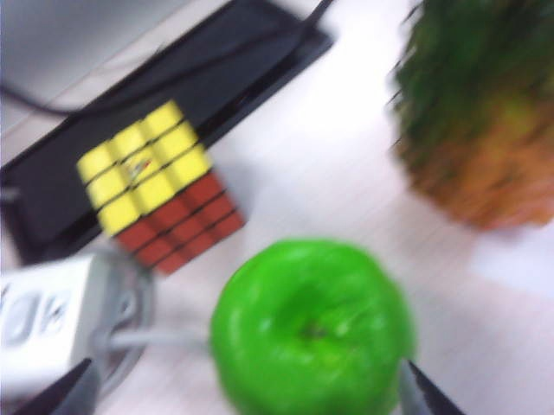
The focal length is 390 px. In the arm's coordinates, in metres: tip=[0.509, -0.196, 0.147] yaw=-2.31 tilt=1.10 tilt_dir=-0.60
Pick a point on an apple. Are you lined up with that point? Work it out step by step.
Apple: at (312, 332)
Spot straight below the gripper: (285, 389)
Offset right in the picture: about 0.009 m
Offset up in the picture: about 0.018 m
Picture right, in the arm's axes = (cos(yaw), sin(yaw)) = (cos(-2.31), sin(-2.31)) = (-0.674, -0.739)
Picture up, in the arm's axes = (-sin(yaw), cos(yaw)) = (0.739, -0.674)
Move = offset right * picture right + offset up * picture up = 0.009 * (-0.674, -0.739) + 0.018 * (0.739, -0.674) = (0.007, -0.019) m
Goal = tip + move = (0.509, -0.196) + (0.007, -0.019) = (0.516, -0.215) m
Length of the move = sqrt(0.007^2 + (-0.019)^2) = 0.02025 m
Lined up (within 0.02 m)? 0.02025 >= 0.02, so no
